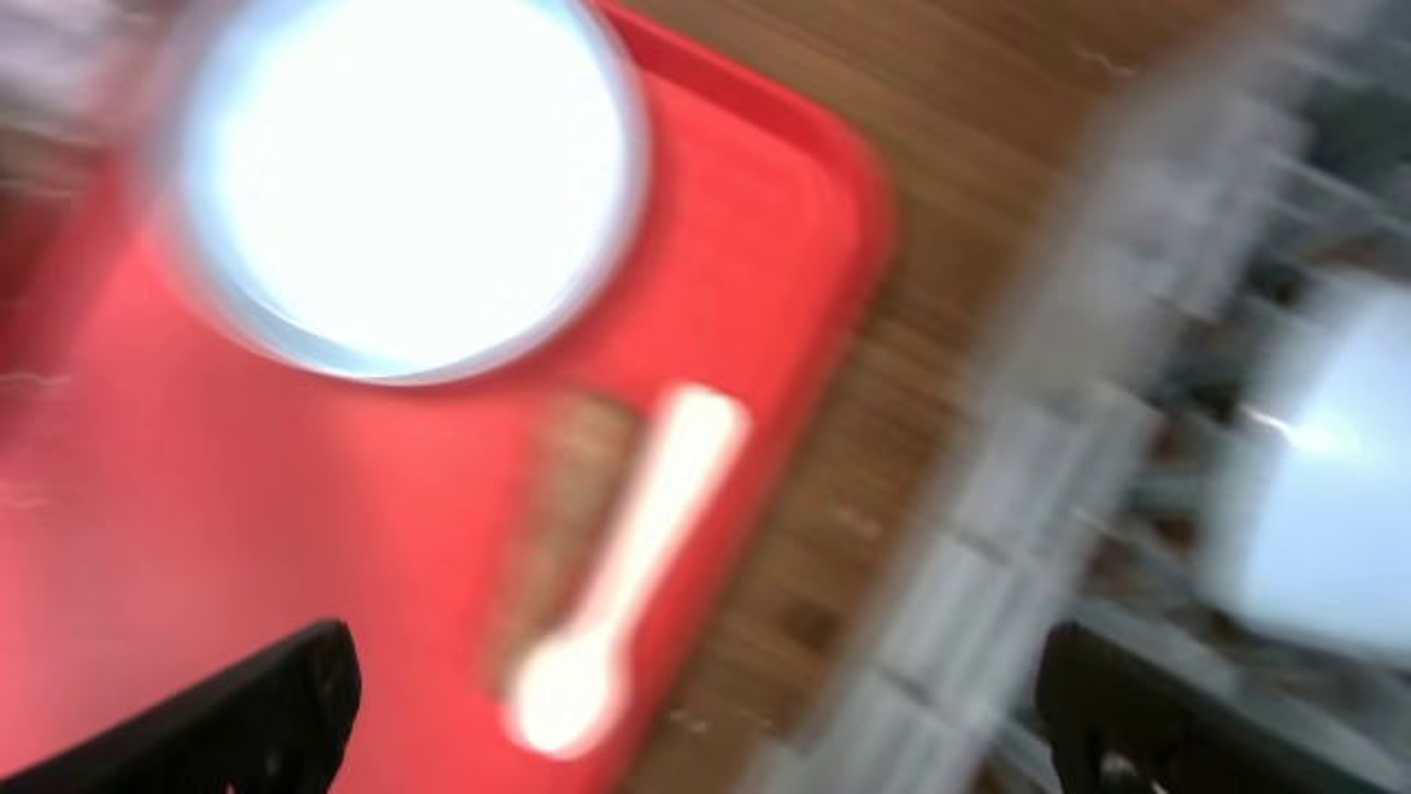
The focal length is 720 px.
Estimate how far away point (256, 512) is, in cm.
29.3
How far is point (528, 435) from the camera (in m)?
0.295
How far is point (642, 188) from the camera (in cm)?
30.3
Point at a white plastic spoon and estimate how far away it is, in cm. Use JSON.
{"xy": [565, 704], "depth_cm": 27.9}
